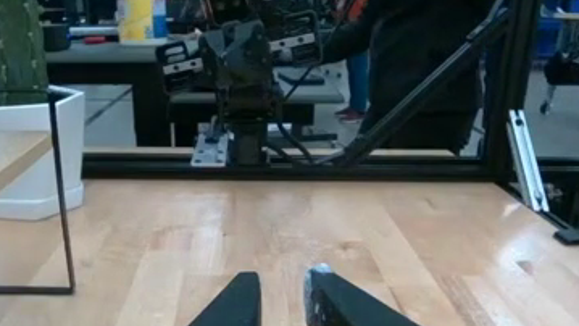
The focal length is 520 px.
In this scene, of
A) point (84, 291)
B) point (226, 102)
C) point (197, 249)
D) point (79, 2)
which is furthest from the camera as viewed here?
point (79, 2)

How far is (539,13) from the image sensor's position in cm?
73.8

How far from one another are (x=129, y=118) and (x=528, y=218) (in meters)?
0.797

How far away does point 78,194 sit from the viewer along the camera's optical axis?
0.642 metres

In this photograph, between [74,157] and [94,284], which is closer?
[94,284]

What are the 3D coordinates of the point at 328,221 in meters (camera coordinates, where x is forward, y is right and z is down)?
(0.628, 0.044, 0.071)

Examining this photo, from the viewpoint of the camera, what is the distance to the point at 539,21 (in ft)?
2.441

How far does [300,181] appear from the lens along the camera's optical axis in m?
0.765

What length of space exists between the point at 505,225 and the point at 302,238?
0.248m

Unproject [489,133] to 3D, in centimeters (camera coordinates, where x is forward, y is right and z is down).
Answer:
(79.2, 28.5, -4.1)

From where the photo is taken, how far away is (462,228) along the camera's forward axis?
0.626 meters

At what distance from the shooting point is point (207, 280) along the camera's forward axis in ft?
1.570

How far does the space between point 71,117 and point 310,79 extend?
0.669 m

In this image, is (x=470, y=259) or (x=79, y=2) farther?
(x=79, y=2)

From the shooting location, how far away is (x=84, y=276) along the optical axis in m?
0.468

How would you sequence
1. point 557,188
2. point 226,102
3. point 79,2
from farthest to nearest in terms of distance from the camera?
point 79,2, point 557,188, point 226,102

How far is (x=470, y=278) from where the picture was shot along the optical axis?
0.508 meters

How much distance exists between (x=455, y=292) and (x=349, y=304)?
429mm

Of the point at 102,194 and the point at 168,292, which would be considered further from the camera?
the point at 102,194

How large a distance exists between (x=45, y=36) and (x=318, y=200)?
0.724 meters

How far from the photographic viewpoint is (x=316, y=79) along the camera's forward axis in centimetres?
118.6

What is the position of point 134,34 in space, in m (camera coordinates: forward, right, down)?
(1.183, -0.356, -0.293)

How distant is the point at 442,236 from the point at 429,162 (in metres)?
0.250
